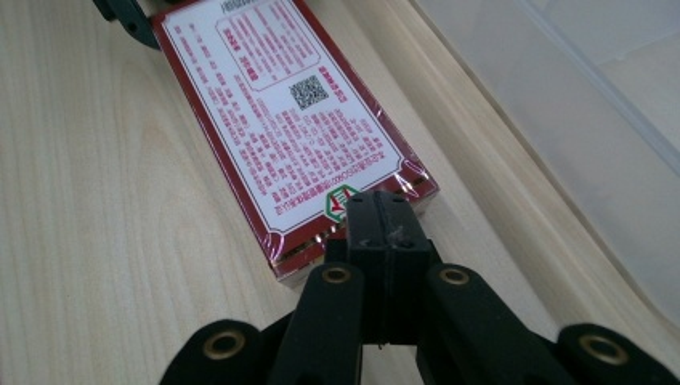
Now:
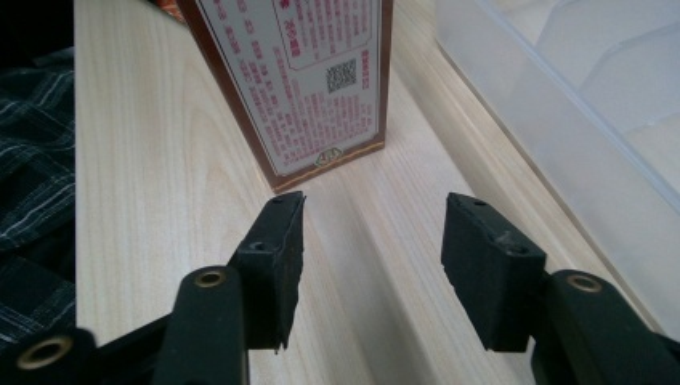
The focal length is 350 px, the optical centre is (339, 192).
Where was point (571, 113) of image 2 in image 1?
[535, 38]
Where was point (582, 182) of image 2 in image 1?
[548, 119]
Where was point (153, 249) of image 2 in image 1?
[81, 222]
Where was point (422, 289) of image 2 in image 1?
hidden
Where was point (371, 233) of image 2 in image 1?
hidden
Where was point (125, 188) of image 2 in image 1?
[46, 156]
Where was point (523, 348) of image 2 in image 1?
on the gripper
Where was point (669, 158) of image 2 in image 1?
[638, 93]
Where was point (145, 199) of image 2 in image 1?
[70, 167]
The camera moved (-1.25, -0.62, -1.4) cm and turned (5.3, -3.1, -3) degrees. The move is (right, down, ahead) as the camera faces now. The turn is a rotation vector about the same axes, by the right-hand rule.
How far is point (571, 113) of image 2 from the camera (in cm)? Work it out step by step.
Same point in image 1: (535, 38)
Lens distortion: small
With the camera's turn undone = (535, 38) rotated by (-5.3, 3.1, 3) degrees = (560, 82)
Disparity in y = 82 - 113 = -31 px
Pixels from centre = 82 - 192 = -110 px
Depth = (focal length * move down - pixels from centre * move ahead) / disparity = (350 * (-0.62) - (-110) * (-1.4)) / (-31) = (-217 - 154) / (-31) = -371 / (-31) = 12.0 cm
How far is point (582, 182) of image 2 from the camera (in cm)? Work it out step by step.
Same point in image 1: (548, 119)
Lens distortion: small
With the camera's turn undone = (548, 119) rotated by (-5.3, 3.1, 3) degrees = (574, 162)
Disparity in y = 162 - 182 = -20 px
Pixels from centre = 162 - 192 = -30 px
Depth = (focal length * move down - pixels from centre * move ahead) / disparity = (350 * (-0.62) - (-30) * (-1.4)) / (-20) = (-217 - 42) / (-20) = -259 / (-20) = 12.9 cm
